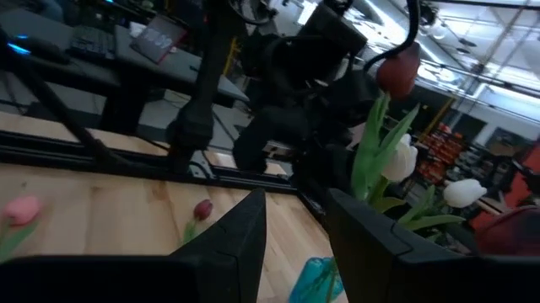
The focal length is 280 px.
If the image were rotated 180 degrees, which side of the pink tulip located at 21,209 would the white tulip located at 464,192 be on, right or left? left
When the white tulip located at 464,192 and the pink tulip located at 21,209 are slid together sideways, which edge of the white tulip located at 464,192 makes contact, left or right? left
